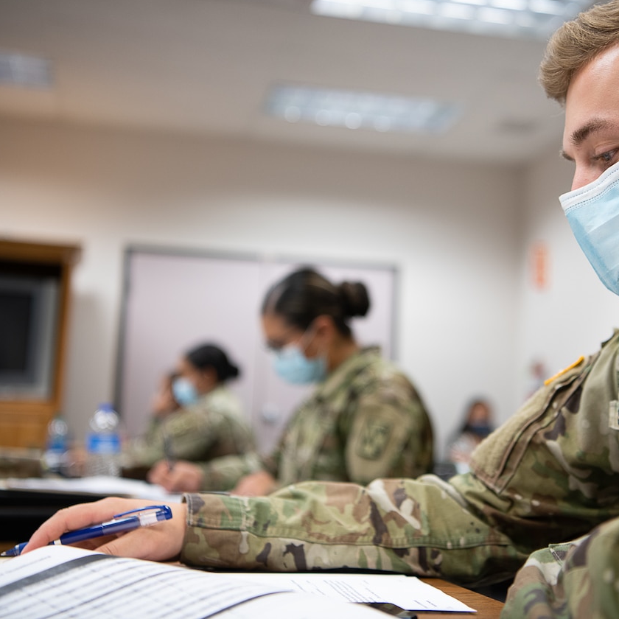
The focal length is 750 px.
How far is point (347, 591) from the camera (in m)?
0.82
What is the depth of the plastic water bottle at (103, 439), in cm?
280.5
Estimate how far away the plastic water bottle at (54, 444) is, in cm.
288.9
